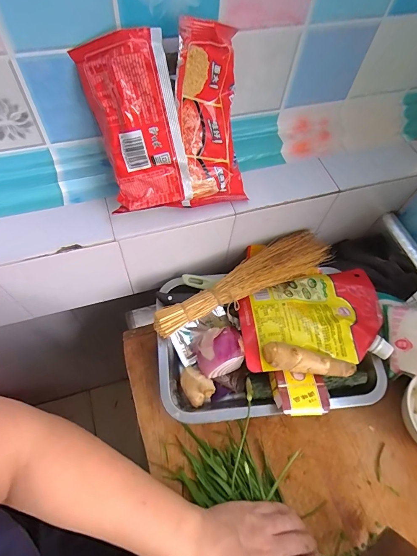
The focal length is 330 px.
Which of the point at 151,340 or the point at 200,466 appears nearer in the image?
the point at 200,466

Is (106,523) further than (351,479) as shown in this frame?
No

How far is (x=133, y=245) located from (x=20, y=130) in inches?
6.85

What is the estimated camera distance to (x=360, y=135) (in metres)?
0.485

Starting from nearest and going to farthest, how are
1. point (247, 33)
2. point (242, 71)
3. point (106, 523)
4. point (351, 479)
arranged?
point (106, 523), point (247, 33), point (242, 71), point (351, 479)

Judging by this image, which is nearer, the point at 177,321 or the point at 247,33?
the point at 247,33

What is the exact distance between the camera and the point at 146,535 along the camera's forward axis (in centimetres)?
32.5

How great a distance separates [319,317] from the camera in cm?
45.8

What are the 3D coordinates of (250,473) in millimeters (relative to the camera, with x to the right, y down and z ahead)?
(51, 241, 417)

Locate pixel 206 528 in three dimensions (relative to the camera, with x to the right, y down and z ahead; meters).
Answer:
(-0.003, 0.255, 0.344)

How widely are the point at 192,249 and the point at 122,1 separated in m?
0.272

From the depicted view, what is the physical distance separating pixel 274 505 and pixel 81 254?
1.199 ft

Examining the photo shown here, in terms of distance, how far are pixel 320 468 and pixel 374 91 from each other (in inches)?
20.29

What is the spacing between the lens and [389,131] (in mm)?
496

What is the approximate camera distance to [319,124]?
47.3 cm

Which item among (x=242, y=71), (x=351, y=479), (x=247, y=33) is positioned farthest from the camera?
(x=351, y=479)

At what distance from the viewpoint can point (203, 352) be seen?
448 mm

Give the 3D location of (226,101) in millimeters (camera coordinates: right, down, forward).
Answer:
(20, -196, 366)

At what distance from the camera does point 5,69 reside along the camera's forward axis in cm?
30.3

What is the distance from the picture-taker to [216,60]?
329 millimetres

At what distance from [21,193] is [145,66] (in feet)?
0.703

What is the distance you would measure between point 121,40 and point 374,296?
17.28 inches

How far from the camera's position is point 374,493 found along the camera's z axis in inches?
16.77
